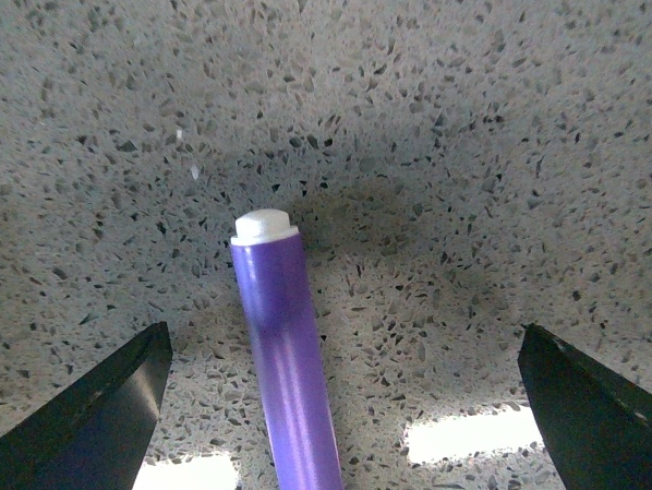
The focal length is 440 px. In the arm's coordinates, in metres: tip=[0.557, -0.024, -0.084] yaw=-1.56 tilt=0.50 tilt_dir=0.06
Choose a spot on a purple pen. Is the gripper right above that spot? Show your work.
Purple pen: at (267, 246)
Spot straight below the gripper: (339, 338)
Error right in the image ≈ -0.016 m
Error up in the image ≈ 0.022 m
Image right, in the arm's axes = (cos(yaw), sin(yaw)) = (cos(-1.56), sin(-1.56)) = (0.011, -1.000)
Image up, in the arm's axes = (-sin(yaw), cos(yaw)) = (1.000, 0.011)
Move = error right × image right + error up × image up = -0.016 × (0.011, -1.000) + 0.022 × (1.000, 0.011) = (0.022, 0.016) m
Target = tip + move = (0.557, -0.024) + (0.022, 0.016) = (0.579, -0.008) m
Distance to move = √(0.022² + 0.016²) = 0.027 m
Lined up (within 0.02 m)? 0.027 ≥ 0.02, so no
